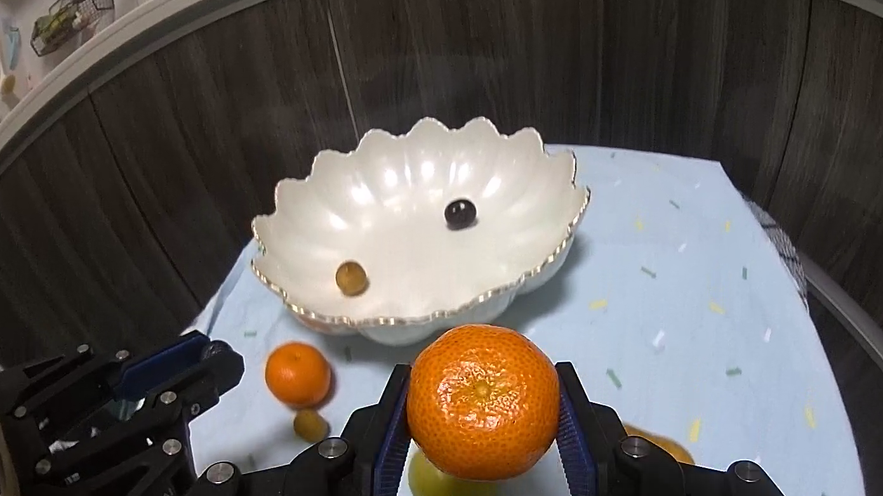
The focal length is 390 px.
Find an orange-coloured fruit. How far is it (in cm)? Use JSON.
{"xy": [484, 393], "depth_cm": 9.2}
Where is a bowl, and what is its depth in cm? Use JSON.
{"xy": [372, 204], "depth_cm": 40.0}
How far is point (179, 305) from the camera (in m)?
0.585
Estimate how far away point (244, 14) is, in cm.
36.8
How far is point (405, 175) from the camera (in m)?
0.413
